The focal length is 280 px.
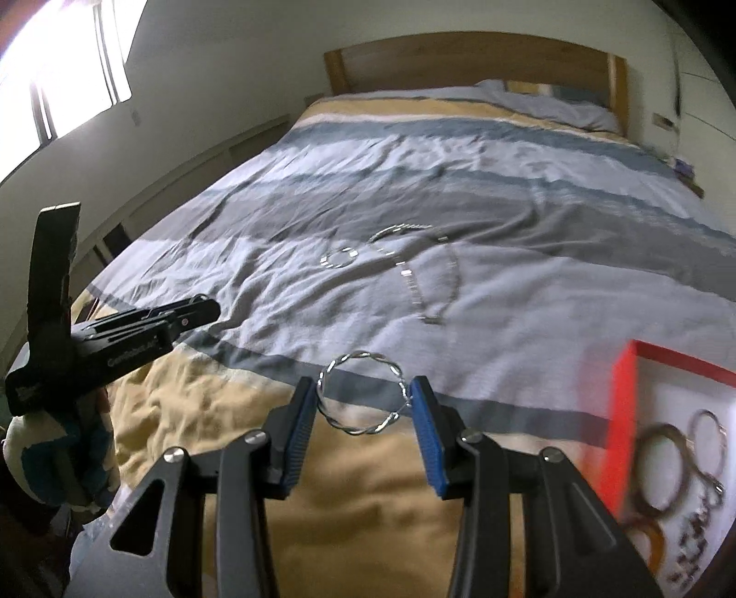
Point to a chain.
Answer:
(405,272)

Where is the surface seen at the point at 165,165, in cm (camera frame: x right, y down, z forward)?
(-101.2, -73.1, 103.2)

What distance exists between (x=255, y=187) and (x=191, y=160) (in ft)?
3.286

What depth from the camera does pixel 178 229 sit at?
54.9 cm

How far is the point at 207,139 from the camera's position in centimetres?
120.8

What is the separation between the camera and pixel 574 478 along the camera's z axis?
0.050 m

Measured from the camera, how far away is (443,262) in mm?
282

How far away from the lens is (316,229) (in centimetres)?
38.5

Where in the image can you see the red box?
(621,414)

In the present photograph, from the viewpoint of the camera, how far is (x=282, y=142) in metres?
1.024

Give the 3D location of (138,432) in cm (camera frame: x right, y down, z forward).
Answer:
(-23.1, 12.5, 19.8)

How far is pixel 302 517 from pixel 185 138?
1679mm

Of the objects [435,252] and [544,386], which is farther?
[435,252]

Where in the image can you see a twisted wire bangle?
(361, 392)

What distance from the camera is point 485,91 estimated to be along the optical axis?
3.169 feet

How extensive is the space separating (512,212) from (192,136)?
160.1 centimetres

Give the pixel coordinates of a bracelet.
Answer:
(339,258)

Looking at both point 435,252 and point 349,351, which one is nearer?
point 349,351

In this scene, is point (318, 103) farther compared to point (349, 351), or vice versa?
point (318, 103)

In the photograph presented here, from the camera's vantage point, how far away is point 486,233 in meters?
0.301

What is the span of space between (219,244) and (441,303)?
37.6 cm
